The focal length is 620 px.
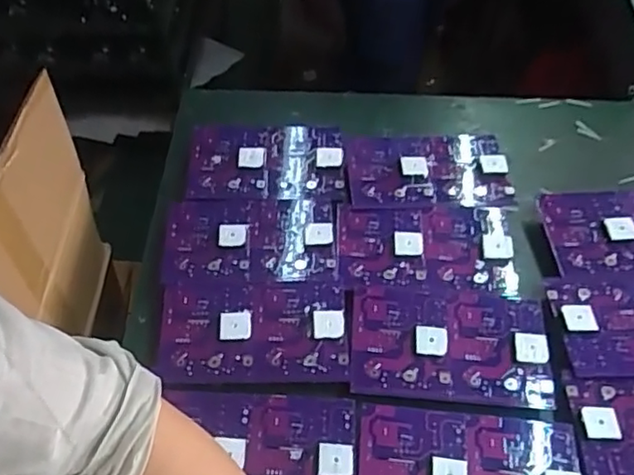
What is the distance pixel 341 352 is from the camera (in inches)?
25.43

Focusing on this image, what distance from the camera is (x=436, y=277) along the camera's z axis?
0.711m

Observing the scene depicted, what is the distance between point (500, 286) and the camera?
2.310 ft

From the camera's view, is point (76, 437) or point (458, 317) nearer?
point (76, 437)

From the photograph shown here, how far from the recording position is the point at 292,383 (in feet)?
2.043

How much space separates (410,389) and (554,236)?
27.2 cm

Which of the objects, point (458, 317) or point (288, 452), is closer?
point (288, 452)

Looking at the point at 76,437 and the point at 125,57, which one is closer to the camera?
the point at 76,437

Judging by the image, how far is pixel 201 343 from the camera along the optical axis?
0.644m

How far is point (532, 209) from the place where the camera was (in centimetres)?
81.1

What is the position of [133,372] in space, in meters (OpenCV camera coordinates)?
(-0.124, 0.091, 0.399)

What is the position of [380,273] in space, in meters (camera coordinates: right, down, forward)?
(0.069, 0.044, 0.710)

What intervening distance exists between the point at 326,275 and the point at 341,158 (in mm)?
177

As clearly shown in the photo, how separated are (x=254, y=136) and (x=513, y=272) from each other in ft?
1.208

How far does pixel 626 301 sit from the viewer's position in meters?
0.702

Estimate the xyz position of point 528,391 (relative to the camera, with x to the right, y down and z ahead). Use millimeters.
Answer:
(207, 156, 628)

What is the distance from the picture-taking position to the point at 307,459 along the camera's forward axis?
0.569 m

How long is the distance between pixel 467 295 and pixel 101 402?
1.454ft

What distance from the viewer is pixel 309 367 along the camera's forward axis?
24.96 inches

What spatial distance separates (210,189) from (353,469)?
1.290ft

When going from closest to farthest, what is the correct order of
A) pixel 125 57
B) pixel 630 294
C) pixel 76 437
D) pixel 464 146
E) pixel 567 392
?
1. pixel 76 437
2. pixel 567 392
3. pixel 630 294
4. pixel 464 146
5. pixel 125 57

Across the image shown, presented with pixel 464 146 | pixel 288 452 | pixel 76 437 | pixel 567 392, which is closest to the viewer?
pixel 76 437
